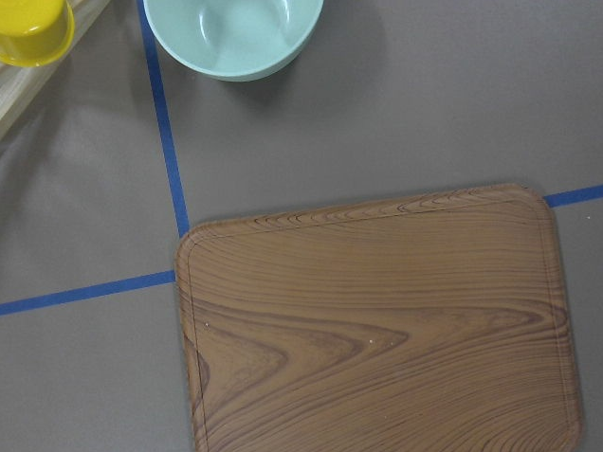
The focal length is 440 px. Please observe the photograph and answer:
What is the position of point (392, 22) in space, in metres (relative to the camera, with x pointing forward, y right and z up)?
(0.368, 0.076, 0.170)

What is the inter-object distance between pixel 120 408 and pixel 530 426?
325 millimetres

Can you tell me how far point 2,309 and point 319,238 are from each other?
282mm

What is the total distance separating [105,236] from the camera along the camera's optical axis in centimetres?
37.7

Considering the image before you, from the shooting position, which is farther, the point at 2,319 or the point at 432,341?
the point at 2,319

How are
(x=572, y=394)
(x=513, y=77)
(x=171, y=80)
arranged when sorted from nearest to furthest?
(x=572, y=394)
(x=513, y=77)
(x=171, y=80)

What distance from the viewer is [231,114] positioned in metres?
0.375

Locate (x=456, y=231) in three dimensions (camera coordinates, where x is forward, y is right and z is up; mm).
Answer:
(342, 120, -4)

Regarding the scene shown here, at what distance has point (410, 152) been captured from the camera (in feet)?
1.182

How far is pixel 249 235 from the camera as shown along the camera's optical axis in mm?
355

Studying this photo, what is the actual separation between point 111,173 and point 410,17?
0.285 meters

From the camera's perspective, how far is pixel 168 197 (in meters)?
0.375

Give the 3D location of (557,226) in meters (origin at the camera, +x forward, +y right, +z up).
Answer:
(0.347, 0.202, 0.000)

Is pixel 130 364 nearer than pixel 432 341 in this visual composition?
No

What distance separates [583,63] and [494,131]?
9.0 cm

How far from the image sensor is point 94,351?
0.372m

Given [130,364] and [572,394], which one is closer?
[572,394]

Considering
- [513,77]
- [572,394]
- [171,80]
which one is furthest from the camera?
[171,80]

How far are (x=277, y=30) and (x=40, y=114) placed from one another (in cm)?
22.1

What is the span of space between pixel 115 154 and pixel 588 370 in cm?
42.2

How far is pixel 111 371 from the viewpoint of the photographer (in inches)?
14.53

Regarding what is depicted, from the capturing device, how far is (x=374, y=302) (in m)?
0.344

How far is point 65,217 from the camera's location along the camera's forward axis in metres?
0.381
